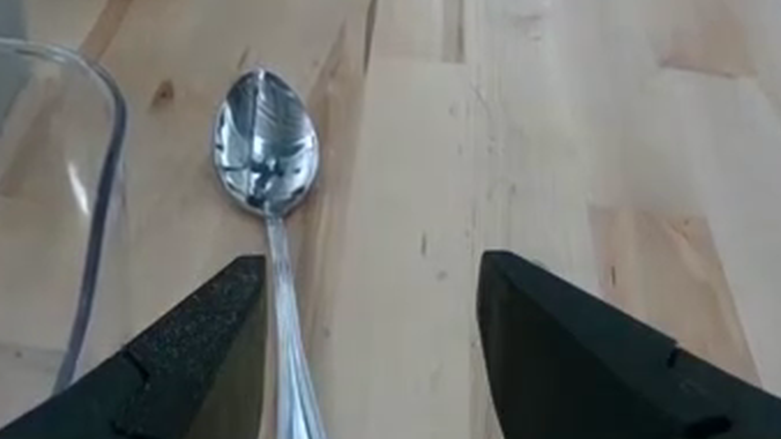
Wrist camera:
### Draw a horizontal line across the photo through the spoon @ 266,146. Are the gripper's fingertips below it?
yes

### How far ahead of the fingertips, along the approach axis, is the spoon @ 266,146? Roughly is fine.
16 cm

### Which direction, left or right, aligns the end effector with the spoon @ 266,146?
left

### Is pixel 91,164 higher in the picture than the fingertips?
yes

